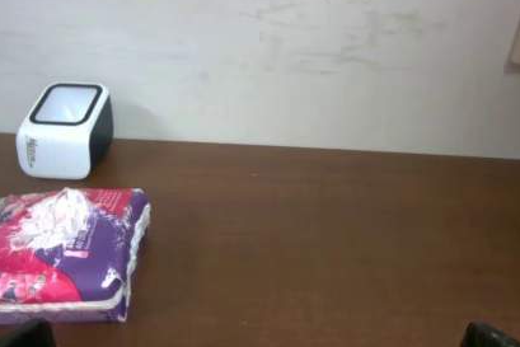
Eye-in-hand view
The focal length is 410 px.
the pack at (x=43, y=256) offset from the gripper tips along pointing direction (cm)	17
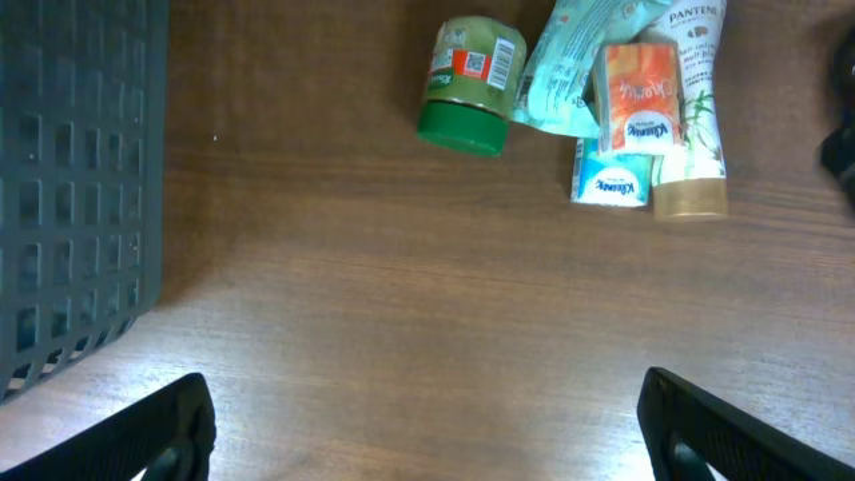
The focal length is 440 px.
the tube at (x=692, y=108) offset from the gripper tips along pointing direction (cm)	24
